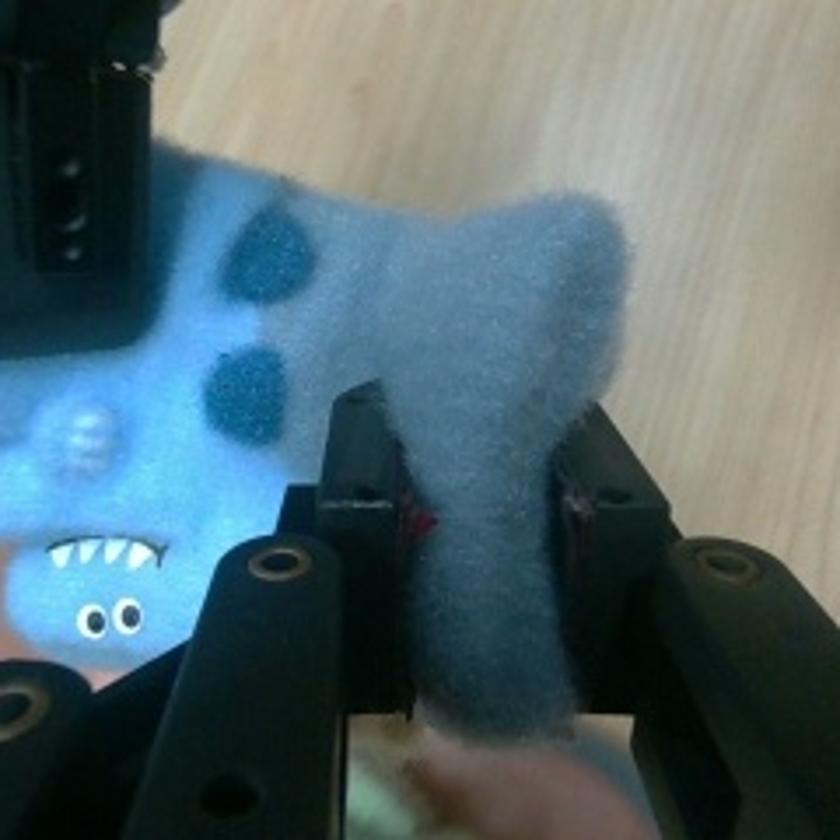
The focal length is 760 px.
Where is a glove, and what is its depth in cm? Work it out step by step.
Location: (113, 460)
Edge pixels: (106, 667), (171, 149)
Span in the image = sqrt((171 - 106)**2 + (667 - 149)**2) = 522 px
Actual span ~ 7.8 cm
Distance = focal length * actual span / span in the image = 760 * 7.8 / 522 = 11.4 cm
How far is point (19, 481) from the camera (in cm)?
11.4
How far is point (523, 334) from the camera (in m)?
0.079
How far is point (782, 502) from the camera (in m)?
0.218
